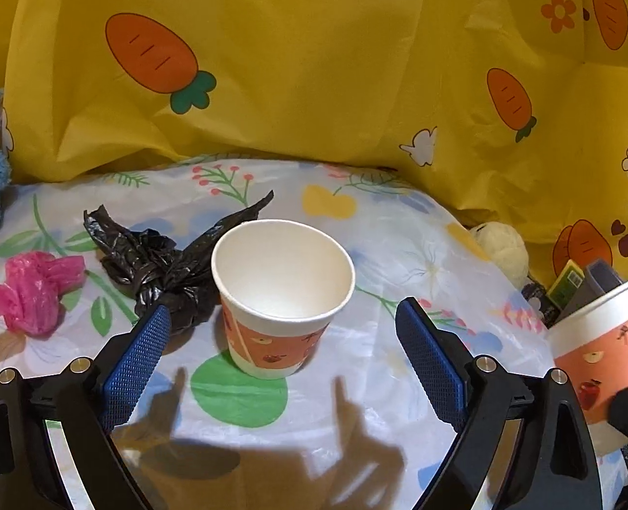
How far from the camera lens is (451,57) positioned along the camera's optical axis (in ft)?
1.035

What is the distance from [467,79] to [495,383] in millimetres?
462

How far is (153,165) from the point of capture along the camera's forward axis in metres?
0.321

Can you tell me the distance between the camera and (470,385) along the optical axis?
7.0 cm

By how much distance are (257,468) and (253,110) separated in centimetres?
34.5

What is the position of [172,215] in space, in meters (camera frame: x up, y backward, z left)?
(0.037, -0.266, 0.138)

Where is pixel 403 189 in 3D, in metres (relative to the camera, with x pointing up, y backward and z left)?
(0.087, -0.388, -0.124)

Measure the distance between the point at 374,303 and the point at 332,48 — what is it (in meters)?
0.248

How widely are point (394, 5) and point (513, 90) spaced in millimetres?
322

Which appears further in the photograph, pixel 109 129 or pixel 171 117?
pixel 171 117

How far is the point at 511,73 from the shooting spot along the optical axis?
350 millimetres

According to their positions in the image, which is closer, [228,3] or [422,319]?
[422,319]

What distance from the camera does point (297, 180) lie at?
13.34 inches

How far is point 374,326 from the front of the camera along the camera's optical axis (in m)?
0.225

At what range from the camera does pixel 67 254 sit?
7.60 inches

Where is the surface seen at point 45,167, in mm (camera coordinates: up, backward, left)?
(87, -212, 289)

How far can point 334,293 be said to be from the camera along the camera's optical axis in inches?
5.83

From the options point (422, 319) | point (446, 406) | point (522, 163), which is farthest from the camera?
point (522, 163)

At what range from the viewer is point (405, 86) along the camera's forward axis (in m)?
0.270

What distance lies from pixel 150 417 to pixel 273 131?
12.60 inches

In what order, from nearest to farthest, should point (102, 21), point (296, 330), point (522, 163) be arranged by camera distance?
point (296, 330), point (102, 21), point (522, 163)

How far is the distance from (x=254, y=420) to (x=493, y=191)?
1.846ft
